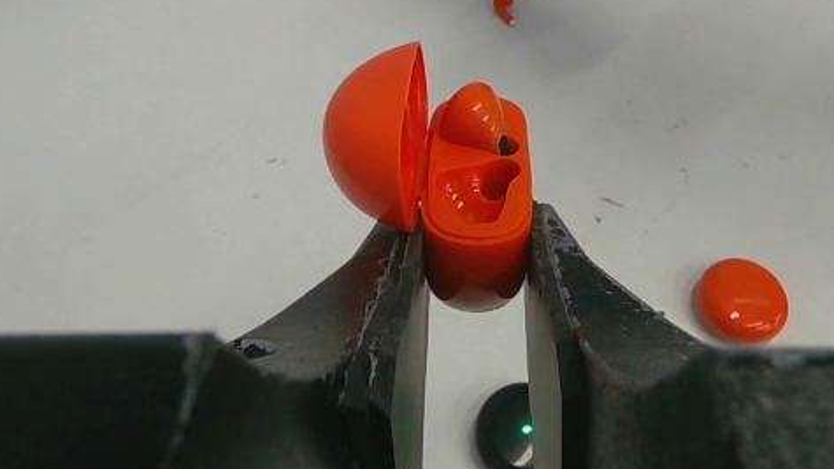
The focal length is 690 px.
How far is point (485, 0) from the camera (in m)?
0.541
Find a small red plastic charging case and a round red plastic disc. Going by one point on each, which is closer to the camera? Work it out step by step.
Small red plastic charging case: pixel (453, 173), depth ≈ 13.2 cm
Round red plastic disc: pixel (738, 295), depth ≈ 37.5 cm
Compare the depths: 13.2 < 37.5
Closer: small red plastic charging case
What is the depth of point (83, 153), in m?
0.434
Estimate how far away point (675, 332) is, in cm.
7.9
